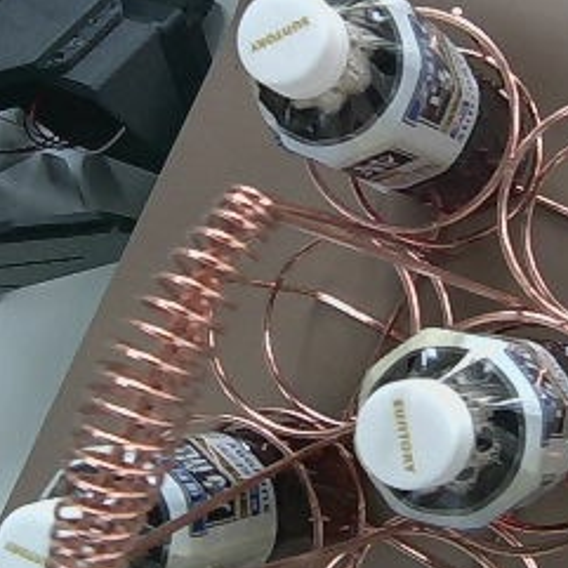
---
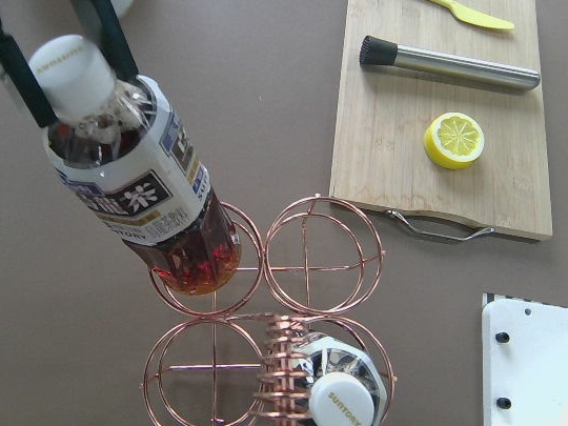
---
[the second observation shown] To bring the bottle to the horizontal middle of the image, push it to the right.
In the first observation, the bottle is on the right.
